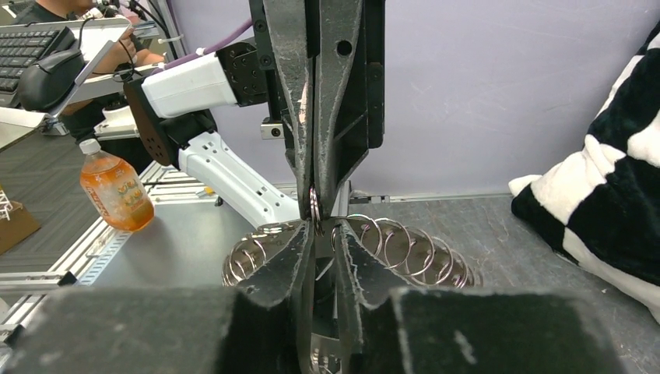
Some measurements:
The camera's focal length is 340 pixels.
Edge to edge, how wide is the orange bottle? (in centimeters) 10.2
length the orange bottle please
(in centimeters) 20.4
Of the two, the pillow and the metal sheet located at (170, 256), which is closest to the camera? pillow
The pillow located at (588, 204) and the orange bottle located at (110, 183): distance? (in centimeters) 80.3
